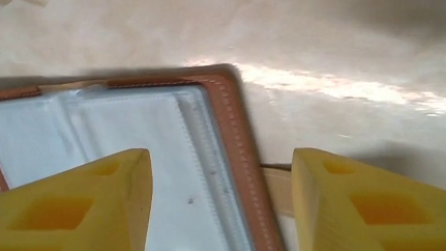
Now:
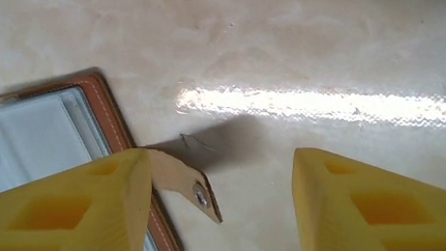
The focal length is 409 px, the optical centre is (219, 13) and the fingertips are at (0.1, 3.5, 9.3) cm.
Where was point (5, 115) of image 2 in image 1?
[92, 106]
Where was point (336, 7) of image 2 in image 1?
out of view
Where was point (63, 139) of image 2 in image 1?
[167, 143]
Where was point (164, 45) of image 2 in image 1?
[341, 49]
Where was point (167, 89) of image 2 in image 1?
[324, 103]
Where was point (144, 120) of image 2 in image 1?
[279, 135]
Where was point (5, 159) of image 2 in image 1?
[80, 152]
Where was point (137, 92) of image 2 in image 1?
[280, 102]
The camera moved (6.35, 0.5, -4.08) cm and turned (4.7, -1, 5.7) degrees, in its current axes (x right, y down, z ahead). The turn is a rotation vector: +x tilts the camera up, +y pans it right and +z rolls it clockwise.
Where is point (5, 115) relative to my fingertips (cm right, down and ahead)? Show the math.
In image 1: (92, 106)
Lens distortion: small
Without the rotation = (92, 106) rotated by (-4.7, 1, -5.7) degrees = (109, 154)
Shift in x = 109 − 5 = 104 px
Pixels from centre = 109 − 219 = -110 px
Depth = (focal length × move right − pixels from centre × move ahead) ÷ shift = (409 × 6.35 − (-110) × (-4.08)) ÷ 104 = (2597.15 − 448.8) ÷ 104 = 2148.35 ÷ 104 = 20.7 cm
Right of the camera ≈ -11.0 cm
Down from the camera ≈ 5.2 cm
Offset = (right, down, depth) − fingertips = (-11.0, 5.2, 20.7) − (0.1, 3.5, 9.3) = (-11.1, 1.7, 11.4) cm
Would closing now pinch that exact spot? no
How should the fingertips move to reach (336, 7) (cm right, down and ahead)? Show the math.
In image 1: out of view, so can't triangulate
Depth by eye ≈ 13.3 cm
Right of the camera = (x − centre x) × depth ÷ focal length = (336 − 219) × 13.3 ÷ 409 = 3.8 cm
Down from the camera = (y − centre y) × depth ÷ focal length = (7 − 13) × 13.3 ÷ 409 = -0.2 cm
Offset = (right, down, depth) − fingertips = (3.8, -0.2, 13.3) − (0.1, 3.5, 9.3) = (3.7, -3.7, 4.0) cm
Would closing now pinch that exact spot? no
